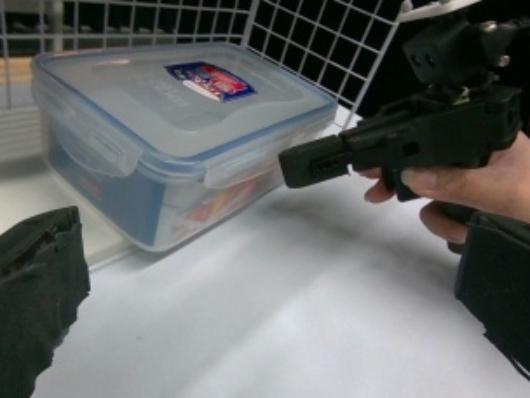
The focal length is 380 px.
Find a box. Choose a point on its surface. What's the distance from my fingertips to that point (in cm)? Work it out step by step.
Where the fingertips would meet: at (267, 234), depth ≈ 11.4 cm
Box: at (180, 138), depth ≈ 19.8 cm
Forward = object depth - fingertip depth = 19.8 - 11.4 = 8.4 cm
Right of the fingertips ≈ -3.8 cm
Down from the fingertips ≈ -4.5 cm
Straight-line distance = sqrt(forward^2 + right^2 + down^2) = sqrt(8.4^2 + (-3.8)^2 + (-4.5)^2) = 10.3 cm
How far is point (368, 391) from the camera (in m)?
0.20
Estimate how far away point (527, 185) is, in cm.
21.7
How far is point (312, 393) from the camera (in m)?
0.19
